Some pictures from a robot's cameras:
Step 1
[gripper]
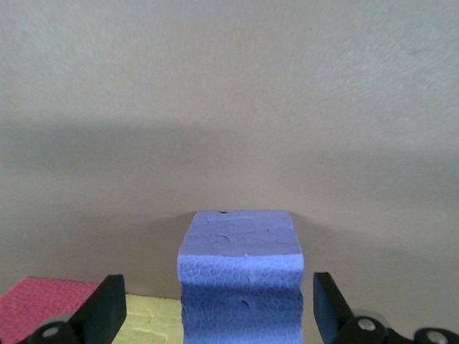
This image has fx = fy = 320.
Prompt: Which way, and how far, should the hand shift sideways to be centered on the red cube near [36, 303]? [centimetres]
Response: 11.9 centimeters left

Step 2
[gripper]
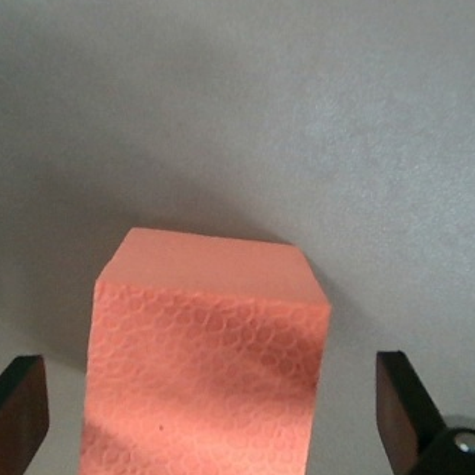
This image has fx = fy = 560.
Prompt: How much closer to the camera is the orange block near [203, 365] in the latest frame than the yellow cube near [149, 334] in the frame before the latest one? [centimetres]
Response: 4.3 centimeters

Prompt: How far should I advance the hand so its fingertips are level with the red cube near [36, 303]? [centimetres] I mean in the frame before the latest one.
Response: 3.6 centimeters

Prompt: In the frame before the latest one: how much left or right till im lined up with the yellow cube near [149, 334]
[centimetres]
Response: 4.2 centimeters left

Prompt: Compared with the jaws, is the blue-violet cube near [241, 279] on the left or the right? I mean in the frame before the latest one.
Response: right

